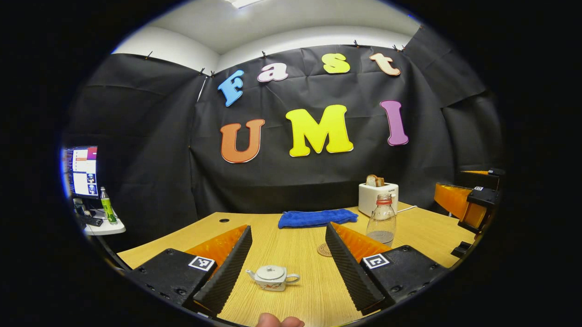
Depth reading at the spot at (268, 86)?
91.9 cm
please estimate depth for the spot at (243, 145)
86.8 cm
What depth would a depth sensor at the camera report for the spot at (187, 102)?
86.5 cm
Please compare the spot at (319, 163) and the spot at (211, 134) and say which is nearer to the camera.
the spot at (319, 163)
